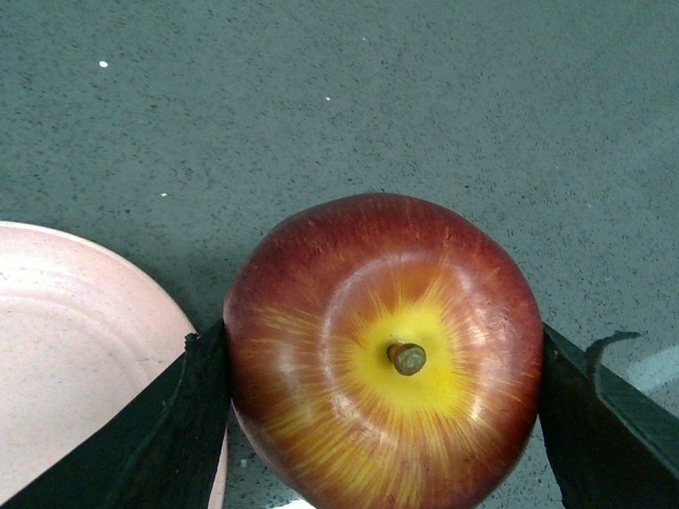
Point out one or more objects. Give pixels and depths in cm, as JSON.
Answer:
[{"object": "apple", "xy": [387, 355], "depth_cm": 8.3}]

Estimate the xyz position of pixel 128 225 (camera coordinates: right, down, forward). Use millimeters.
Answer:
(-118, -20, 238)

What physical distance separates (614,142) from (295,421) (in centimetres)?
41.6

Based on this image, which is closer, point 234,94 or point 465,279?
point 465,279

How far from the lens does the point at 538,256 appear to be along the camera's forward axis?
0.31 meters

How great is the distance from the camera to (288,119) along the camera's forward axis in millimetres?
297

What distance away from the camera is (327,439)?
7.9 cm

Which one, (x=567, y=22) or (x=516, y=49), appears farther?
(x=567, y=22)

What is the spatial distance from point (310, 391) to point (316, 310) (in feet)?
0.05

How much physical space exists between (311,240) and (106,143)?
0.735 ft

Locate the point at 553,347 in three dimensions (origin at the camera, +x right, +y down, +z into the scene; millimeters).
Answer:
(46, 18, 90)

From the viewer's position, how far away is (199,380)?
7.8cm

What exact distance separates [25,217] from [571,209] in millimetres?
369

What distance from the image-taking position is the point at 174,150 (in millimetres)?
265

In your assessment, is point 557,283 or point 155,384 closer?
point 155,384

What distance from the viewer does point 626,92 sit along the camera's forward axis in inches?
16.12

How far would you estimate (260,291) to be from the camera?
0.283 ft

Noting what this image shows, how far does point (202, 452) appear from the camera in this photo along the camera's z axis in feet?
0.26
